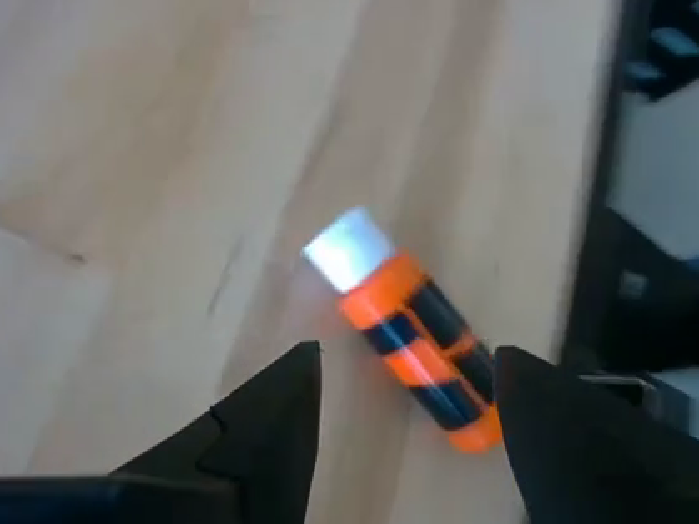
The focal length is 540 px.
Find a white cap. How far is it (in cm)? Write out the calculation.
Pixel: (349, 251)
Edges: (323, 273), (376, 227)
Size in the image = √((376 - 323)² + (273 - 227)²) = 70 px
Real size ≈ 2.5 cm
Distance = focal length × real size / size in the image = 540 × 2.5 / 70 = 19.3 cm
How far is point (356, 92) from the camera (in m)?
0.234
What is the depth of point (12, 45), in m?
0.182
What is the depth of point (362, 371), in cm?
21.1
